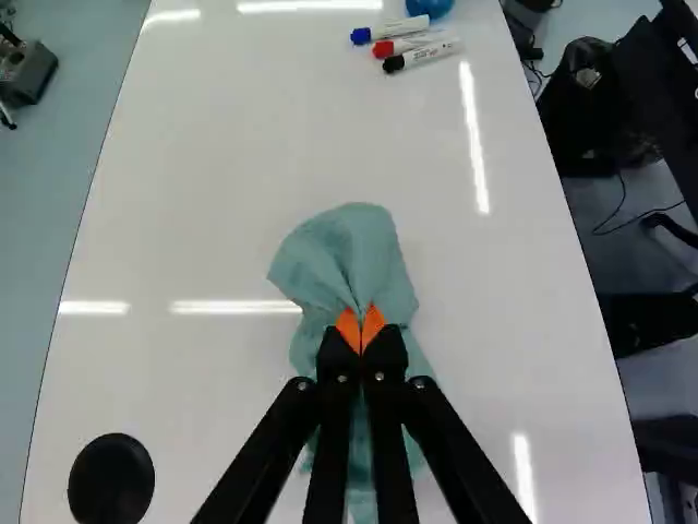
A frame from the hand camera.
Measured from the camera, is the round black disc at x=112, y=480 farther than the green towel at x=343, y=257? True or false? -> True
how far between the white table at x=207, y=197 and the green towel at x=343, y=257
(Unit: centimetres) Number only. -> 22.7
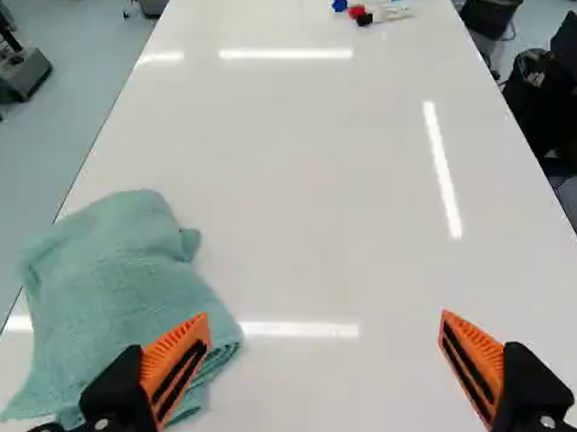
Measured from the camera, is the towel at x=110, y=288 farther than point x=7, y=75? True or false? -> False
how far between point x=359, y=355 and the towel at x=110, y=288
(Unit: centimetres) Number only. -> 21.9
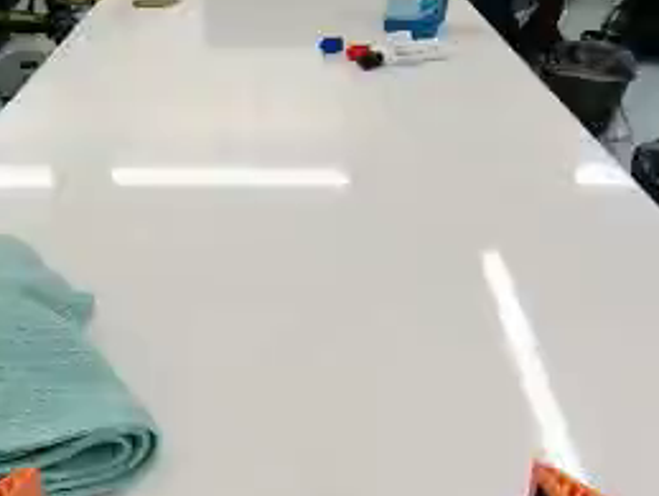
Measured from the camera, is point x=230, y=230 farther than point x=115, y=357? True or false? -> True
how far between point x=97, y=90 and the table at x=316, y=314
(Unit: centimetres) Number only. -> 47.1
